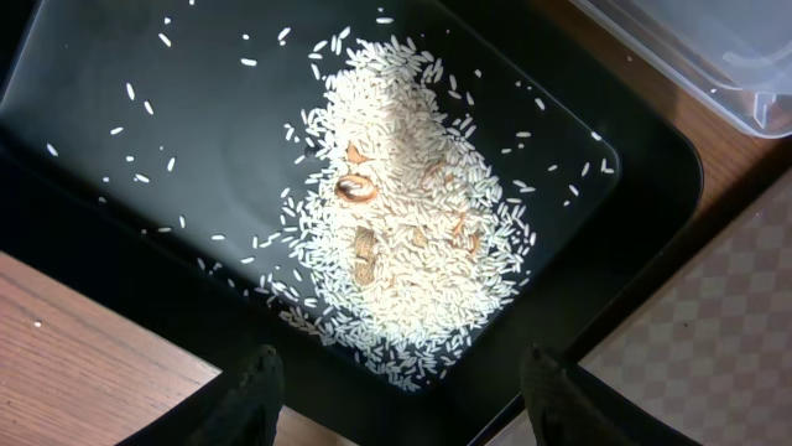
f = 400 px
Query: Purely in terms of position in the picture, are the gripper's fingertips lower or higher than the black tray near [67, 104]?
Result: In the picture, the gripper's fingertips appear lower than the black tray near [67, 104].
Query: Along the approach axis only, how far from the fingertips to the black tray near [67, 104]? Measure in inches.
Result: 4.3 in.
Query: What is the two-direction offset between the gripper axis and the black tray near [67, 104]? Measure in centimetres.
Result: The gripper should go 14.6 cm left and 4.2 cm up.
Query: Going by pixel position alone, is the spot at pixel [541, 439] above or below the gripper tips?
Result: The spot at pixel [541, 439] appears below the gripper tips in the shot.
